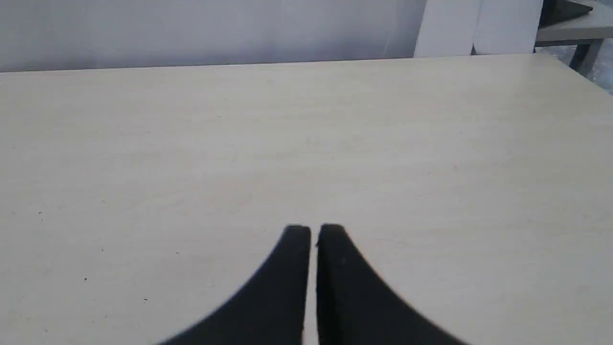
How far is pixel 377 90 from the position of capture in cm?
63.3

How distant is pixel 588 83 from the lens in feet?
2.198

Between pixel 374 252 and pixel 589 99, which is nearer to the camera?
pixel 374 252

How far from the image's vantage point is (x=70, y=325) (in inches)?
11.53

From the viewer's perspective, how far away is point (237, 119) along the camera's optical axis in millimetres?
545

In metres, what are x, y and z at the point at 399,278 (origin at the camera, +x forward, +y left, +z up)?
(0.335, -0.072, -0.090)

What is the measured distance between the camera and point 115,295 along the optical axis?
31.4 centimetres

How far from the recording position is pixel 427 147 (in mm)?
499

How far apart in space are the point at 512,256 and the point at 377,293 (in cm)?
32.4

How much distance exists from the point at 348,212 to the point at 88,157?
28.7 centimetres

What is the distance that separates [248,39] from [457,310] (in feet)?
1.774

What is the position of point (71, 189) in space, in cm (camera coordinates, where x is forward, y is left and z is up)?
(41.5, 22.7, -2.7)

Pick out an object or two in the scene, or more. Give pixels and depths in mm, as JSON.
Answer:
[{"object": "grey desk", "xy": [570, 28], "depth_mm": 984}]

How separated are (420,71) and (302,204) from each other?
0.392 meters

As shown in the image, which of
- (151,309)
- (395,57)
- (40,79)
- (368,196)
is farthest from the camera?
(395,57)

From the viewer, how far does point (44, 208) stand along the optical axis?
0.393 meters

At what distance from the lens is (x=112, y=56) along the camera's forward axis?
687 mm

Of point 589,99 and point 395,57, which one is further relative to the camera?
point 395,57
